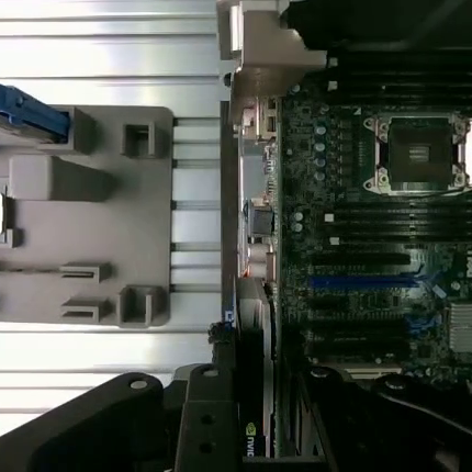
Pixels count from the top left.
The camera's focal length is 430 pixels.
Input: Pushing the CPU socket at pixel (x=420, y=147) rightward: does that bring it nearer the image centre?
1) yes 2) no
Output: 2
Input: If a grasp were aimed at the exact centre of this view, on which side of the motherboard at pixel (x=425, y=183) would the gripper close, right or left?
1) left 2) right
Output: 1
